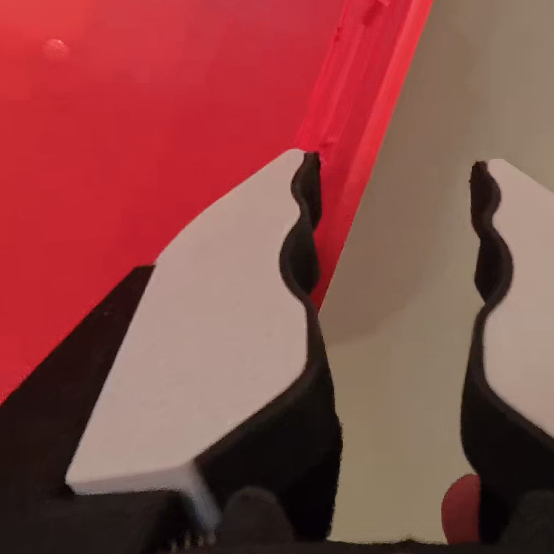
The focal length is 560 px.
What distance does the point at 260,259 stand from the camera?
0.096m

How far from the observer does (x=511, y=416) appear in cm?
6.7

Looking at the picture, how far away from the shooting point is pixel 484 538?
0.235 meters

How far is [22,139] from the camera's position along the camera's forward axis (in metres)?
0.219

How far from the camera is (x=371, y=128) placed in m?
0.123

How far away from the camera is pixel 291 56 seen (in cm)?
21.0

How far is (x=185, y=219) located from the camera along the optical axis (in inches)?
8.87

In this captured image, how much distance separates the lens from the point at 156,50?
0.211m

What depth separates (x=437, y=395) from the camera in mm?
245
